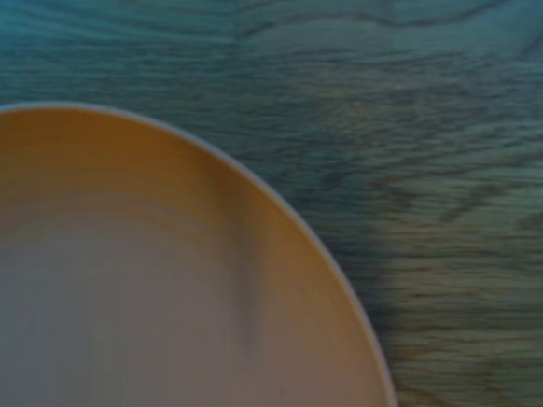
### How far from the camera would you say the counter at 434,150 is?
164mm.

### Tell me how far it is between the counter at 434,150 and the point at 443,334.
53mm.

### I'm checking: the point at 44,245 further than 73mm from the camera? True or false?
True.

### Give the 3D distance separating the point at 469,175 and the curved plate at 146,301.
105mm.

